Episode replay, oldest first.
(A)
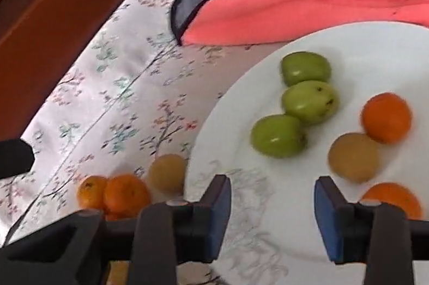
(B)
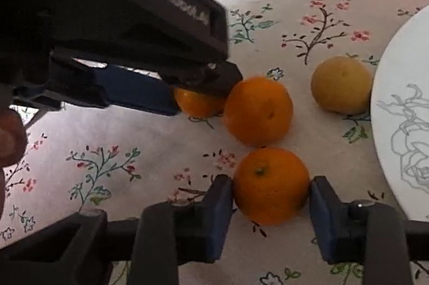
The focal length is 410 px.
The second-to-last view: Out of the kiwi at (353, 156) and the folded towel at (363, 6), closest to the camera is the kiwi.
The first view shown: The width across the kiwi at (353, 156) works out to 0.029 m.
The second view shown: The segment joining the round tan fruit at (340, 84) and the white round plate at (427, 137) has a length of 0.048 m.
